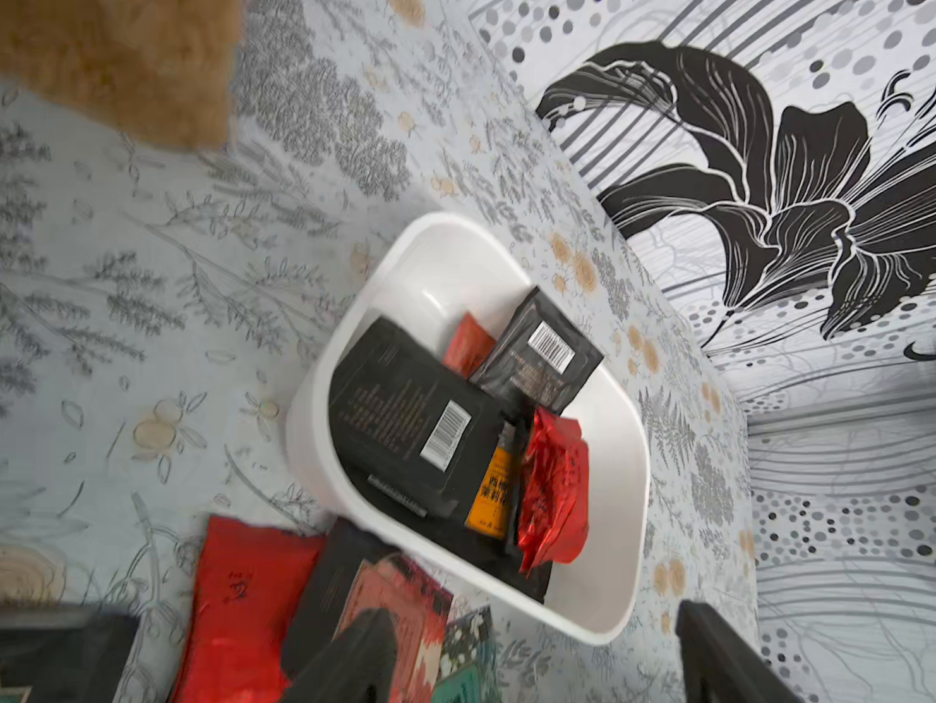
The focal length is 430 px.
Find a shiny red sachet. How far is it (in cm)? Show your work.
Location: (552, 530)
Edge pixels: (524, 490), (588, 490)
Size in the image = 588 - 524 = 64 px
Actual size: about 3.8 cm
Depth = focal length * actual size / size in the image = 430 * 3.8 / 64 = 25.5 cm
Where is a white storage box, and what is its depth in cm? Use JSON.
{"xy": [447, 272], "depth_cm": 26.1}
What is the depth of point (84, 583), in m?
0.149
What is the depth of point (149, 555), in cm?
16.3
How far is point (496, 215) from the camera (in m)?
0.360
